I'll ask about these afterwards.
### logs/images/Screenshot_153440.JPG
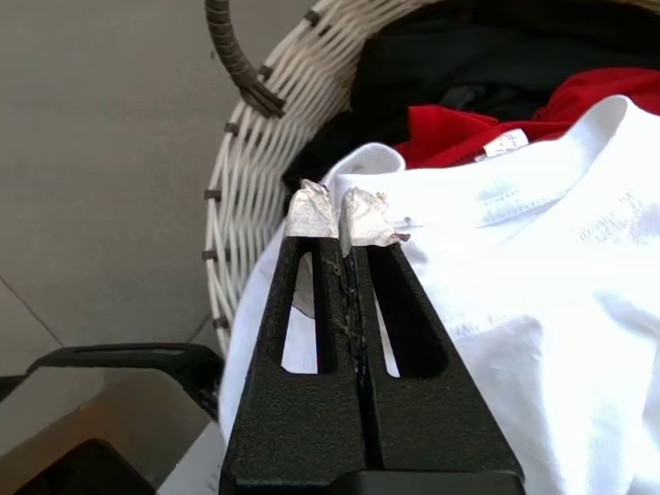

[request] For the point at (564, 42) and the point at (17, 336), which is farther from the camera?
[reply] The more distant is the point at (17, 336).
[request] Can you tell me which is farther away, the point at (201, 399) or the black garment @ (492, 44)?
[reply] The point at (201, 399), I'd say.
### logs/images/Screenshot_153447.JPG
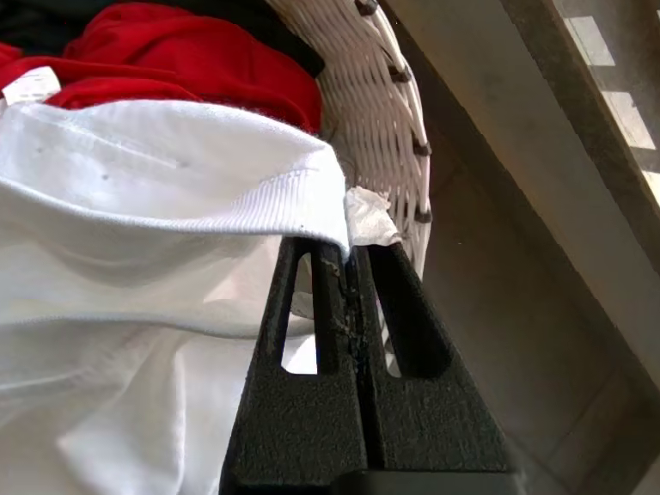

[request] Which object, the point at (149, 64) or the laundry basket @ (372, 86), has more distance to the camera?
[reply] That's the laundry basket @ (372, 86).
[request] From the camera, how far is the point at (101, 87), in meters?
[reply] Approximately 0.219 meters.
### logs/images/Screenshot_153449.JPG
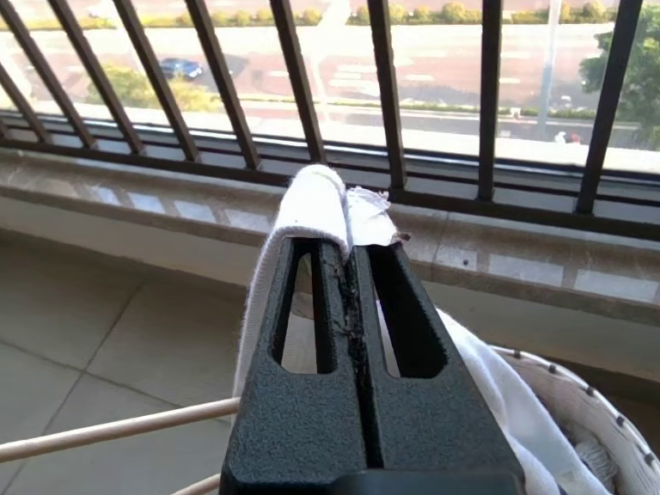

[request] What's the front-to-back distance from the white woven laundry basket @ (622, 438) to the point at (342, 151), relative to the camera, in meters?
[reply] The gap is 0.304 meters.
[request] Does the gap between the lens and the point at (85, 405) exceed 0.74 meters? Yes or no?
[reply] yes
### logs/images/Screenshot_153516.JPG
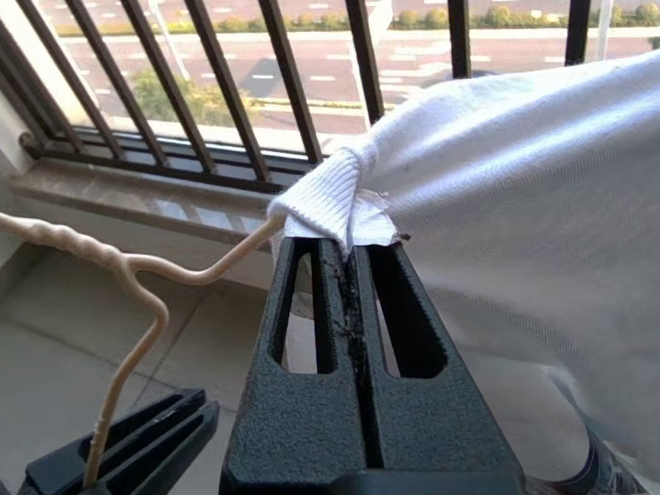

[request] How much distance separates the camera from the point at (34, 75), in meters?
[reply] Looks like 1.085 meters.
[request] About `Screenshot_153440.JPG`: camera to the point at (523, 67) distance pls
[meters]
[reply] Looks like 0.310 meters.
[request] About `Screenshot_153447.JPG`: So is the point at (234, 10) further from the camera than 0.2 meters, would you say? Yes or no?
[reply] yes
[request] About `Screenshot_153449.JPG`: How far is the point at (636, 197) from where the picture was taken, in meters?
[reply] 0.710 meters, roughly.
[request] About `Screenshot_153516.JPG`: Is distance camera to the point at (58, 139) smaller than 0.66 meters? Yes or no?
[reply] no
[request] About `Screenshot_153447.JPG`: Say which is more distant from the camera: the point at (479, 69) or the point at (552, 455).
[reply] The point at (552, 455) is more distant.
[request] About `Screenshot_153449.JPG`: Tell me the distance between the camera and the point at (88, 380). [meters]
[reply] Looks like 1.083 meters.
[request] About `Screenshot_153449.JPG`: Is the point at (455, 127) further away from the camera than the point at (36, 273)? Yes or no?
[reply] no
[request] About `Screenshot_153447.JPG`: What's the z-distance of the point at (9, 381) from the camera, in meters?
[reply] The point at (9, 381) sits about 0.173 meters away.
